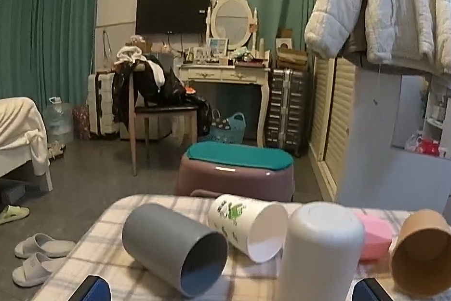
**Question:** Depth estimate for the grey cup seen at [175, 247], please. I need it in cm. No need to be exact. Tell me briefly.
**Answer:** Along the camera's viewing axis, the grey cup seen at [175, 247] is 26 cm out.

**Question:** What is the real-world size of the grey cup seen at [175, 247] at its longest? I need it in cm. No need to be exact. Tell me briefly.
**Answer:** A ruler laid along the grey cup seen at [175, 247] would read about 12 cm.

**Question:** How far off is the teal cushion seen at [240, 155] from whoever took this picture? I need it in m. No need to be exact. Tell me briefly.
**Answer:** In this image, the depth of the teal cushion seen at [240, 155] is roughly 0.85 m.

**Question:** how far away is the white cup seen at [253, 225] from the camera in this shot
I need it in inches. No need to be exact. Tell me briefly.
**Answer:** The distance from the camera to the white cup seen at [253, 225] is 12 in.

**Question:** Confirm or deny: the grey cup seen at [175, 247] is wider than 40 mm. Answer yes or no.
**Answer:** Yes

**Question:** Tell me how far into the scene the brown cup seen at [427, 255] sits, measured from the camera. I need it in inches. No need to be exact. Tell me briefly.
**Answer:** The brown cup seen at [427, 255] has a depth from the camera of 13 in.

